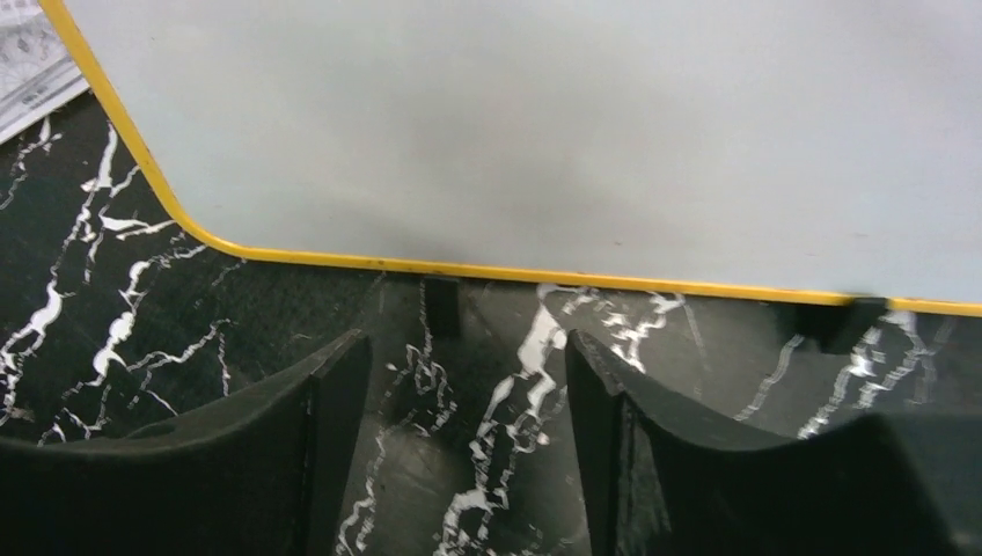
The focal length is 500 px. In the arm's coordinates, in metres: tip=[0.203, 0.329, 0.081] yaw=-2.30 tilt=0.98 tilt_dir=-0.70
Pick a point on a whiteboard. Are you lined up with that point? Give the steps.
Whiteboard: pixel (643, 144)
Going straight down, the gripper lands at: (478, 340)
Gap right in the picture ≈ 0.053 m
Gap up in the picture ≈ 0.057 m
Picture right, in the arm's axes = (cos(yaw), sin(yaw)) = (cos(-2.30), sin(-2.30)) = (-0.666, -0.746)
Picture up, in the arm's axes = (-sin(yaw), cos(yaw)) = (0.746, -0.666)
Move = gap right × picture right + gap up × picture up = 0.053 × (-0.666, -0.746) + 0.057 × (0.746, -0.666) = (0.007, -0.077) m
New position = tip + move = (0.203, 0.329) + (0.007, -0.077) = (0.210, 0.252) m
Length of the move = √(0.007² + (-0.077)²) = 0.077 m
Lined up (within 0.02 m)? 0.077 ≥ 0.02, so no
